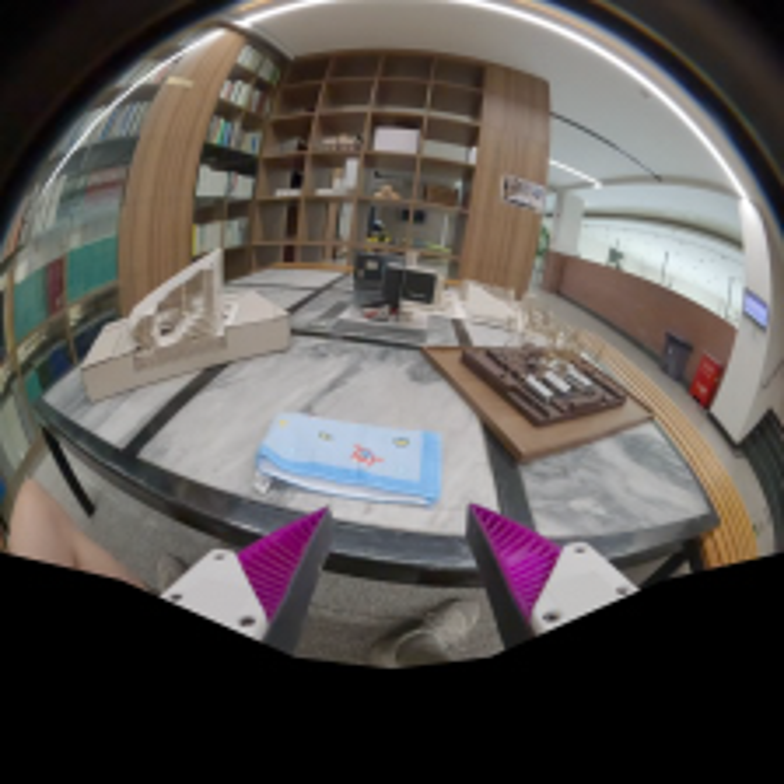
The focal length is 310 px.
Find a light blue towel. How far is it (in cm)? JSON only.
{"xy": [323, 456], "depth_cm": 39.9}
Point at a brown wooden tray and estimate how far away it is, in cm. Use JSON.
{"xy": [526, 442], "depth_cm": 49.7}
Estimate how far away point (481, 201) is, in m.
2.384
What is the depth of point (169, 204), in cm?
133.4
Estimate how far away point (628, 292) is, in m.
4.176
